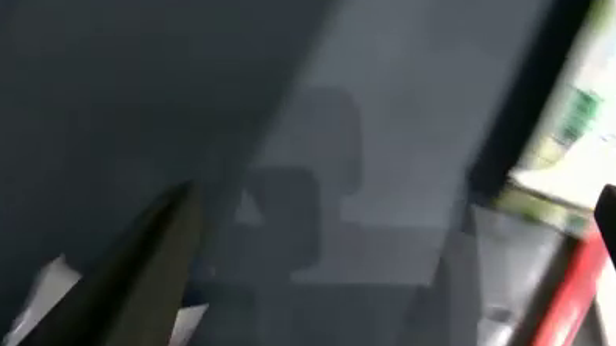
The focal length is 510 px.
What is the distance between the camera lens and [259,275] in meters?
0.233

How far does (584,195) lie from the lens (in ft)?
0.649

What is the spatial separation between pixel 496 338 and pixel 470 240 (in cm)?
4.3

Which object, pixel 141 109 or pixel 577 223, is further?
pixel 141 109

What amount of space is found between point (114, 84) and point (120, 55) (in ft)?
0.052

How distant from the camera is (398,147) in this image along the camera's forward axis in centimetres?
22.8

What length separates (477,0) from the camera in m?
0.236

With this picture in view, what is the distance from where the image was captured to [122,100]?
0.905 feet

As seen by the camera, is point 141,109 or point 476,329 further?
point 141,109

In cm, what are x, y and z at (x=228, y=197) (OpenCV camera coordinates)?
(-3.6, 1.2, 24.6)

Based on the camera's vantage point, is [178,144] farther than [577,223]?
Yes

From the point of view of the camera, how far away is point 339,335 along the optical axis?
8.46 inches

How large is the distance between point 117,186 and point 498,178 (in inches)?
7.15

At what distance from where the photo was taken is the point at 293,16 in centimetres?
26.1

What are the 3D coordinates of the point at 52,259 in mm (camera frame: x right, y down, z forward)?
(-124, 43, 264)

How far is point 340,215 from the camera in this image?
22.8cm

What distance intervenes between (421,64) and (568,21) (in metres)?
0.066

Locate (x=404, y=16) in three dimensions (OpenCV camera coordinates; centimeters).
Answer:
(4.6, -7.2, 24.4)

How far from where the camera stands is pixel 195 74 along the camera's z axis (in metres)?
0.268

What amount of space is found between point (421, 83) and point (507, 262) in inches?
3.48

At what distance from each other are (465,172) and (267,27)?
0.121m
